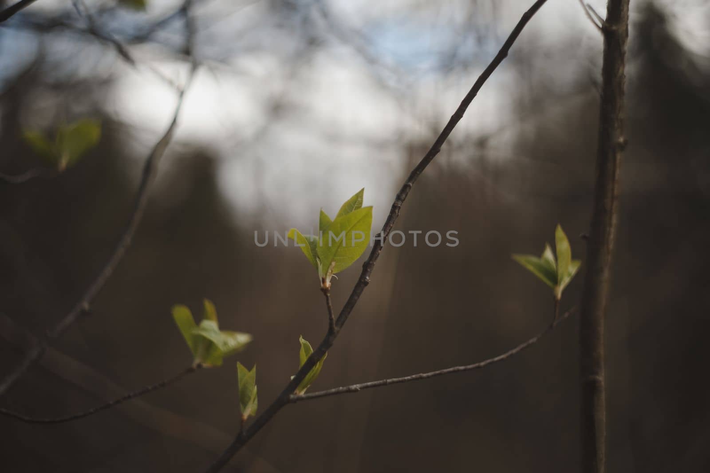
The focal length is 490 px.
1. The thin twig seen at (433,372) — depth in meters? Roughly is fine.
0.21
2. the camera and the spot at (335,259) less than 0.1m apart?
no
3. From this vantage point, how far off is the spot at (622,6) in meters? Roughly is fine.
0.23
4. From the viewpoint of this shot, is the spot at (585,350) under 0.12m away?
no
5. The spot at (588,400) — depth in meters? Roughly is fine.
0.24
